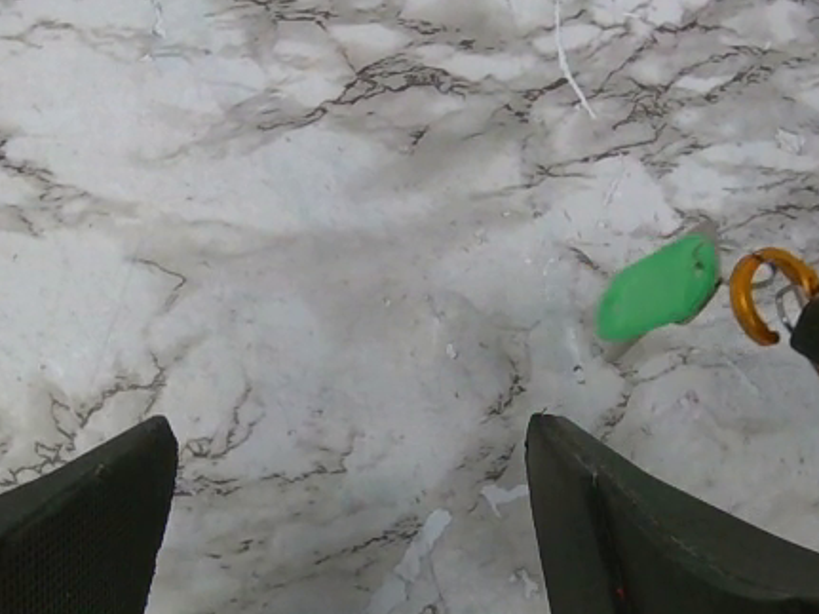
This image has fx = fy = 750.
(1) If the robot turned its wrist camera as little as possible so that the orange carabiner clip seen at (787, 263) ended up dead centre, would it turn left or right?
A: right
B: left
Solution: A
(2) If the next step is backing off from the orange carabiner clip seen at (787, 263), which way, left or right in the camera image, should the gripper head?
A: left
B: right
Solution: A
